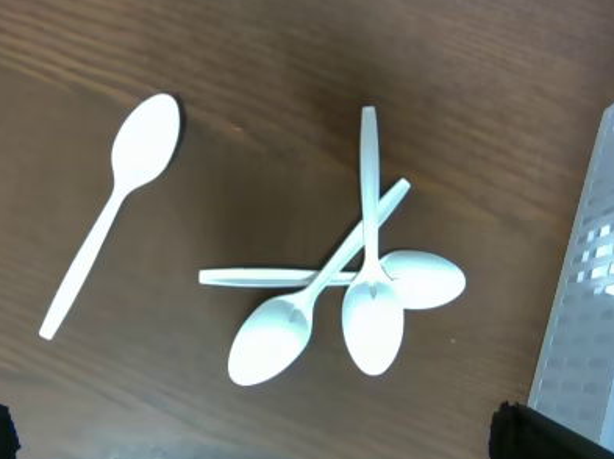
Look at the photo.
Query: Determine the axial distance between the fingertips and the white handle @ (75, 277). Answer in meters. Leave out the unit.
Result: 0.206
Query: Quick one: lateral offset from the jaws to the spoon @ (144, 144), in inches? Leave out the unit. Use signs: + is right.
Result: -2.6
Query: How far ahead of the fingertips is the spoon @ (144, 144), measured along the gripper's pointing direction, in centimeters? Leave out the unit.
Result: 24.9
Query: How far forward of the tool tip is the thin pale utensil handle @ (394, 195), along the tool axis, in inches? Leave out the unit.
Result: 9.5
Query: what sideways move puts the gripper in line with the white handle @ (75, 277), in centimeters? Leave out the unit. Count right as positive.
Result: -10.7
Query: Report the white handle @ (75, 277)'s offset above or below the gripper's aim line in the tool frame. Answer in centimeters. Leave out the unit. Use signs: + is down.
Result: 8.1
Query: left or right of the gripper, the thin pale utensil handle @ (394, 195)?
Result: right
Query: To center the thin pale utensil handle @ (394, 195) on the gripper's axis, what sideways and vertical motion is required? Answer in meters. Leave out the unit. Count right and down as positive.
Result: (0.096, 0.040)
